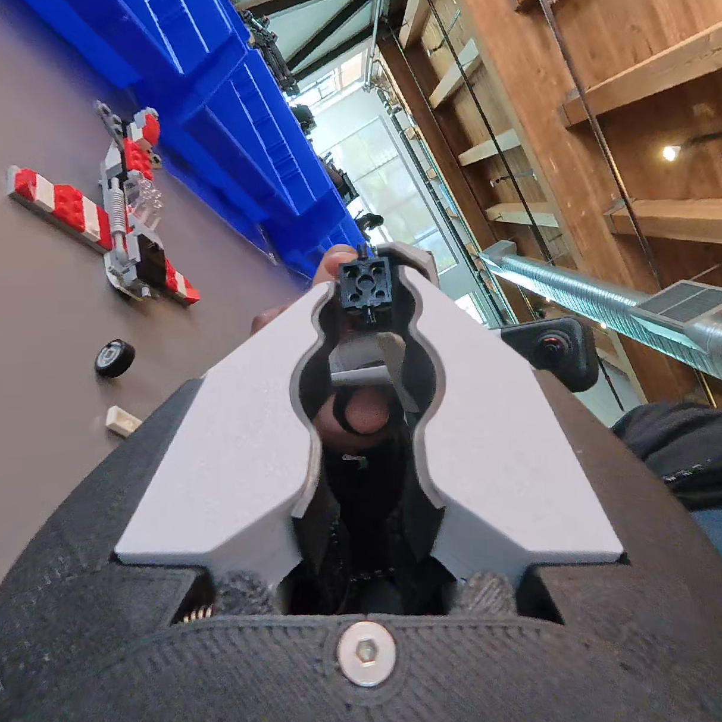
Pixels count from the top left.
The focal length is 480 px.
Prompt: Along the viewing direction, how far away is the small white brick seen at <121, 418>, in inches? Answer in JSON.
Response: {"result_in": 7.2}

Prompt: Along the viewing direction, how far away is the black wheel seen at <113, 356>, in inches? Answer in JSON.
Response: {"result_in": 7.3}

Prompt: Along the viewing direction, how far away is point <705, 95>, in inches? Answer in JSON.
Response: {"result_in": 128.8}

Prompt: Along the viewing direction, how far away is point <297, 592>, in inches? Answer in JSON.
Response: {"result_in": 9.5}

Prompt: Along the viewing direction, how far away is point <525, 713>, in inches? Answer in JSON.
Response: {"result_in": 1.9}

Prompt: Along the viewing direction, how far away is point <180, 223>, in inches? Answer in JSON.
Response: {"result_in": 13.8}

